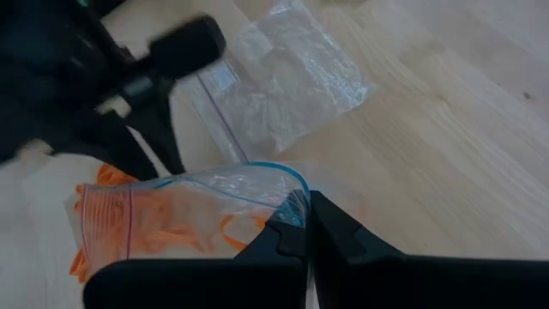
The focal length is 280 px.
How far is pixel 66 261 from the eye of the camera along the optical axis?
291 millimetres

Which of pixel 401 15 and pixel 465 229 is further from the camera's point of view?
pixel 401 15

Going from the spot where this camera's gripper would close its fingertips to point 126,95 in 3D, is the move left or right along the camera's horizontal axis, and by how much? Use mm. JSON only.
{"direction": "left", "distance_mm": 109}

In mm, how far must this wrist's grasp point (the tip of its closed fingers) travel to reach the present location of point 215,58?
106

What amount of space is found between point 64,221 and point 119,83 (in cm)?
22.3

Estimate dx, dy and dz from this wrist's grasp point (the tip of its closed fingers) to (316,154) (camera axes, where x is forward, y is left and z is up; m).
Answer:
(0.161, -0.030, 0.019)

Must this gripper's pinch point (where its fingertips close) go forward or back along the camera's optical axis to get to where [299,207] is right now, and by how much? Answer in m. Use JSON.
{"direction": "back", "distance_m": 0.025}

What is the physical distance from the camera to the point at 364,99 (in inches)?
10.91

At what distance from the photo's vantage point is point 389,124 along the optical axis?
0.264 m

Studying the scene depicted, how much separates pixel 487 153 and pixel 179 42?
0.260 metres

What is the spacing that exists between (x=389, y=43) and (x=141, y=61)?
0.243 meters

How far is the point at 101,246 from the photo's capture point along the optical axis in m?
0.287

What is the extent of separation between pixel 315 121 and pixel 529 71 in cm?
20.0

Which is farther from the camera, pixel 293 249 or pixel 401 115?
pixel 401 115

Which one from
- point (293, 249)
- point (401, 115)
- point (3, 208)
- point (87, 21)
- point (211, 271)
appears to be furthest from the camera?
point (3, 208)

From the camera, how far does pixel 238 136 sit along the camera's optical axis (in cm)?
29.4

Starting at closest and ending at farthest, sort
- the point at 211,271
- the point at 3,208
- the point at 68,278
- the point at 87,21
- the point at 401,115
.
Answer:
the point at 211,271 < the point at 87,21 < the point at 401,115 < the point at 68,278 < the point at 3,208

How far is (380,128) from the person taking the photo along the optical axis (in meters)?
0.265

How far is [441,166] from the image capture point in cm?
24.2

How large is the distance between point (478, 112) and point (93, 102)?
312 mm

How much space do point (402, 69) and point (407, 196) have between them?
13.1 centimetres

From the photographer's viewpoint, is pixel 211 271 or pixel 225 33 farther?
pixel 225 33

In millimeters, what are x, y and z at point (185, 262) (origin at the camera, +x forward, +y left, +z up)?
(36, 12, -14)

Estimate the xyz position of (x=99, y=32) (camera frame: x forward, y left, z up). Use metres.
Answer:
(0.171, 0.110, 0.077)

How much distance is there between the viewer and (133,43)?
0.374 metres

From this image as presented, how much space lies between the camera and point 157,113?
0.201 metres

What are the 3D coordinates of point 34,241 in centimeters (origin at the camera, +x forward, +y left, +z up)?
(30.8, 27.1, -9.6)
